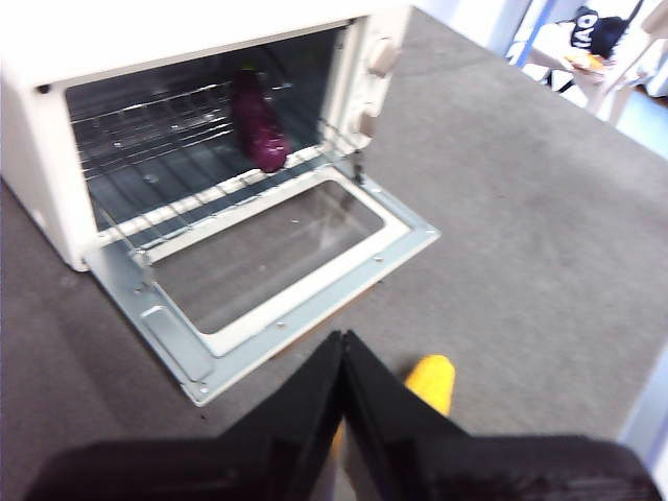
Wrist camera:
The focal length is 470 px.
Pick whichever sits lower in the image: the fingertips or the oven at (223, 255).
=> the fingertips
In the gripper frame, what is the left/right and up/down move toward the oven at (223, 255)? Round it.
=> left: 12 cm; down: 10 cm
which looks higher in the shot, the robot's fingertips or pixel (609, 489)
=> the robot's fingertips
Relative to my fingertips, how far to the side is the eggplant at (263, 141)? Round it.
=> left: 8 cm
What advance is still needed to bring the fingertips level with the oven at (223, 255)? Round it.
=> 34 cm
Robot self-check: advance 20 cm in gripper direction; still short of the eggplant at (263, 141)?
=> yes
